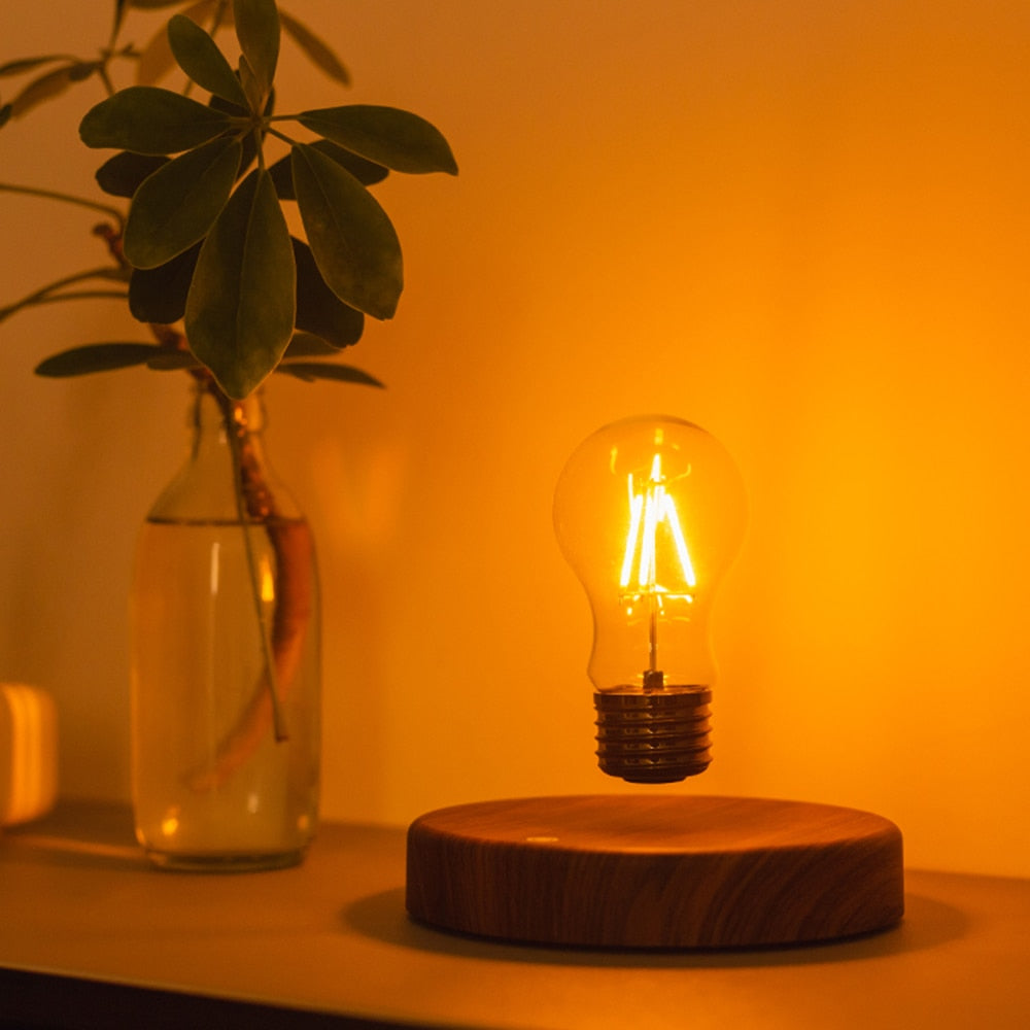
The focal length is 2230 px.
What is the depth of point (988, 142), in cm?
80.9
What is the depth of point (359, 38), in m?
0.945
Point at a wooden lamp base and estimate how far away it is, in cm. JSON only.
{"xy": [654, 869], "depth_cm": 66.4}
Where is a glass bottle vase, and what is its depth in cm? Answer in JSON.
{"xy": [225, 656], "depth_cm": 82.2}
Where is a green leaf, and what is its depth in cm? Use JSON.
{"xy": [243, 289], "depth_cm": 71.5}
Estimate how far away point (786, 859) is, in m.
0.668
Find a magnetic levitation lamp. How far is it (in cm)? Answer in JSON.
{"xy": [654, 733], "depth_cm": 72.4}
